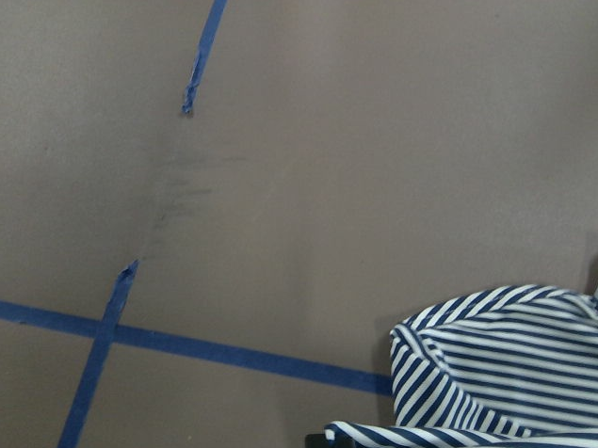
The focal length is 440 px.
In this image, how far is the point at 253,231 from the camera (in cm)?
27.3

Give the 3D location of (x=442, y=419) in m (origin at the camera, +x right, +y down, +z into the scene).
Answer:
(0.074, 0.102, 0.227)

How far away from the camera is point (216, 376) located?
0.24m

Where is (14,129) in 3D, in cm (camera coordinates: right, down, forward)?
(-19.6, -6.5, 30.2)

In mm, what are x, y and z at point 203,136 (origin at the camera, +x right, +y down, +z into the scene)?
(-65, -60, 300)

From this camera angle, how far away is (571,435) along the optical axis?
225mm

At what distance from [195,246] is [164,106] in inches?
4.27

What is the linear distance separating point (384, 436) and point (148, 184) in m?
0.20

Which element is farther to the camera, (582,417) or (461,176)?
(461,176)

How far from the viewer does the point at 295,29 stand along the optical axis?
0.34m

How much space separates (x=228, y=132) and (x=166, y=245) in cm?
8.9

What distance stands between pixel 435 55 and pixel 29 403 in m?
0.35

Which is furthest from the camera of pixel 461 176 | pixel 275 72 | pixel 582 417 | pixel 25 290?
pixel 275 72

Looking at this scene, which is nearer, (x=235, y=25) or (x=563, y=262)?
(x=563, y=262)

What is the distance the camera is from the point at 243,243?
27.0 cm

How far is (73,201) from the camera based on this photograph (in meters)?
0.28

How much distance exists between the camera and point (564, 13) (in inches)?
13.62

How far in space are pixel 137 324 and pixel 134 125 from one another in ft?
0.45

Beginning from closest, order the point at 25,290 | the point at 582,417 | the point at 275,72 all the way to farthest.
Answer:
the point at 582,417
the point at 25,290
the point at 275,72

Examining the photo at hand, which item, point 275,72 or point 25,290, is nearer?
point 25,290

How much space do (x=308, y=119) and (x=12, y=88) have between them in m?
0.21

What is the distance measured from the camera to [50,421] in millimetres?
231

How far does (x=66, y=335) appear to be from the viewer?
0.814 feet
